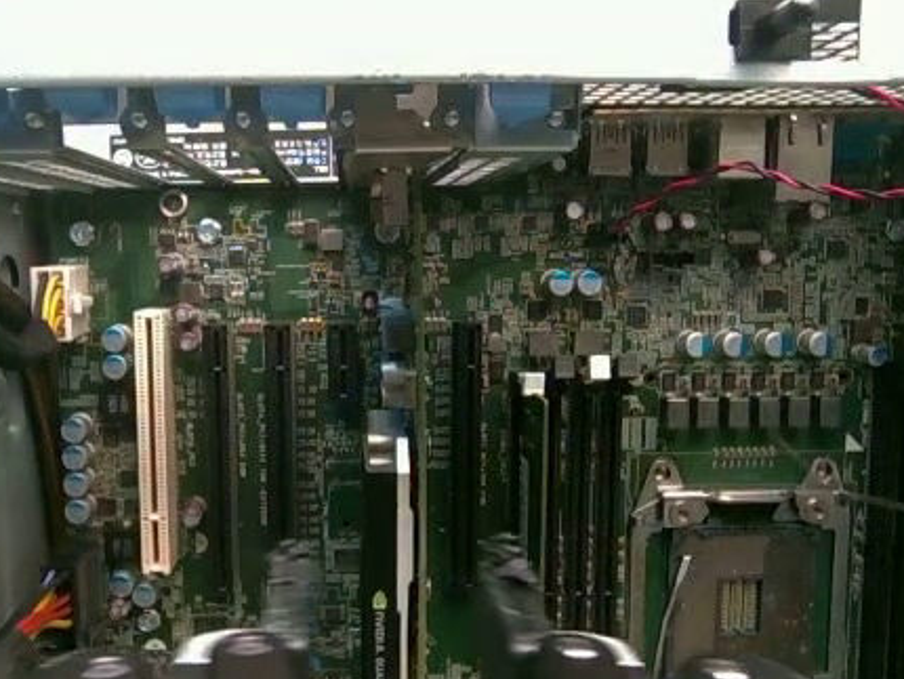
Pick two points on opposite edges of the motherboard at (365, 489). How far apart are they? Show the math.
Physical size ≈ 27.5 cm
Opposite edges: (69, 529), (872, 422)
Size in pixels = sqrt((872 - 69)^2 + (529 - 422)^2) = 810 px
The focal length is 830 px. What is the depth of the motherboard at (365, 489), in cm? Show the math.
Distance from the camera = focal length * physical size / size in pixels = 830 * 27.5 / 810 = 28.2 cm
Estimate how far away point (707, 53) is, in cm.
12.2
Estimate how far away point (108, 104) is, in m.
0.154
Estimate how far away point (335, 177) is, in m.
0.270
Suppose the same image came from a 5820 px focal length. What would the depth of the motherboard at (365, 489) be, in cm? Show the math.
Distance from the camera = focal length * physical size / size in pixels = 5820 * 27.5 / 810 = 197.6 cm
